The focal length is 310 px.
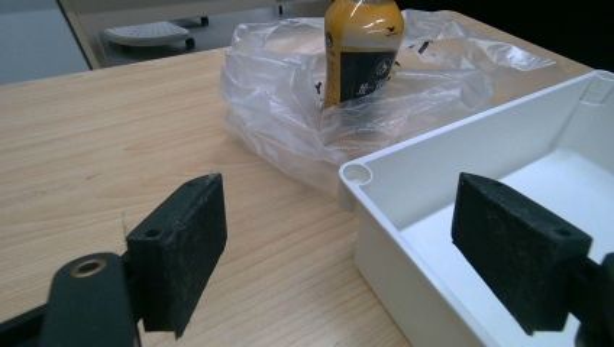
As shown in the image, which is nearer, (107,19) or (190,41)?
(107,19)

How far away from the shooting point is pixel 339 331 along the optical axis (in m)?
0.190

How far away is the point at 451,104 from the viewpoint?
0.211m

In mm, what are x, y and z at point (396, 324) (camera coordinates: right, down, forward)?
(56, 94, 194)

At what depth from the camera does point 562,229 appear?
0.067m

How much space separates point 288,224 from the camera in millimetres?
245

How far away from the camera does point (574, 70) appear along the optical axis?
467 millimetres

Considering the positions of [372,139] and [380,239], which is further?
[372,139]

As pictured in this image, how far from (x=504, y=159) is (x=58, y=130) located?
0.430 m

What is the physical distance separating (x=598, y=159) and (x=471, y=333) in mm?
296

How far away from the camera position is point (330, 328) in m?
0.191

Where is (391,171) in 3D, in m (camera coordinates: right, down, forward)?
(0.055, -0.001, 0.200)

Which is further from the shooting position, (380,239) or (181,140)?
(181,140)

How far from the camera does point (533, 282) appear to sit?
0.069m

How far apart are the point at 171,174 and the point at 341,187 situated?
172 millimetres

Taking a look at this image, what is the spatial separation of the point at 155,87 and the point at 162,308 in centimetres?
37.3

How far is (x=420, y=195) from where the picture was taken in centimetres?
23.5

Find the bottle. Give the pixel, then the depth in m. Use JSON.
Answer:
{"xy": [362, 49], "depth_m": 0.217}
